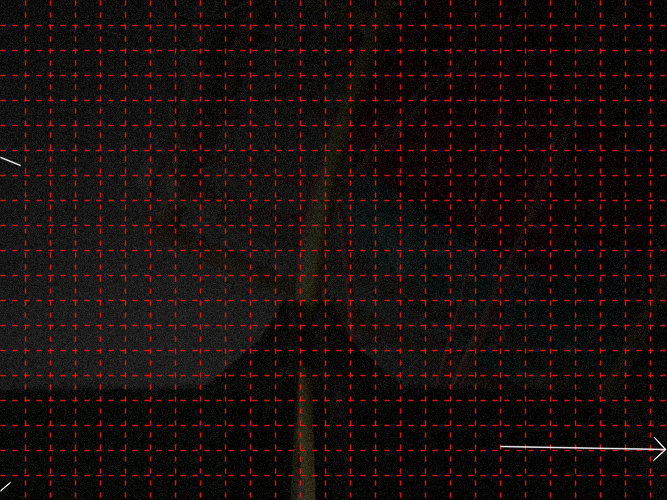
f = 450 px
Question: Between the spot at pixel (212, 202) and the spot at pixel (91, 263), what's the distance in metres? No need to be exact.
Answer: 0.48 metres

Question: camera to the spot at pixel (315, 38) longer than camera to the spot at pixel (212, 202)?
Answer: Yes

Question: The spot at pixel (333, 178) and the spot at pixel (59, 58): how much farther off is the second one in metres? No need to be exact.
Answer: 0.47 metres

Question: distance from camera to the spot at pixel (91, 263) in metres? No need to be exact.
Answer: 0.69 metres

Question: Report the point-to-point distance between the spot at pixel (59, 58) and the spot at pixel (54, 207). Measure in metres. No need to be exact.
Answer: 0.21 metres

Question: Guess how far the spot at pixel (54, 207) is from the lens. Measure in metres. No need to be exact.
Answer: 0.66 metres

